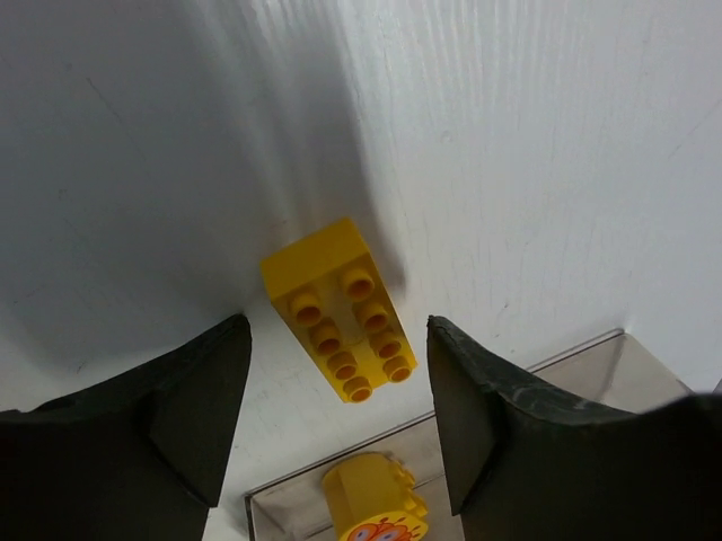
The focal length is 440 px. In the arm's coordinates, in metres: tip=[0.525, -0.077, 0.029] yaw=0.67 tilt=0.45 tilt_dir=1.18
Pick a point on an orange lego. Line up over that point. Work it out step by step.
Orange lego: pixel (324, 286)
Spot straight below the gripper: (336, 324)
Offset right in the image ≈ -0.005 m
Offset up in the image ≈ 0.024 m
Image right, in the arm's axes = (cos(yaw), sin(yaw)) = (cos(0.67), sin(0.67)) = (0.784, 0.621)
Image up, in the arm's axes = (-sin(yaw), cos(yaw)) = (-0.621, 0.784)
Move = offset right × image right + offset up × image up = -0.005 × (0.784, 0.621) + 0.024 × (-0.621, 0.784) = (-0.019, 0.016) m
Goal = tip + move = (0.525, -0.077) + (-0.019, 0.016) = (0.506, -0.061) m
Length of the move = √((-0.019)² + 0.016²) = 0.025 m
Lined up to begin with (within 0.02 m)? 0.025 ≥ 0.02, so no
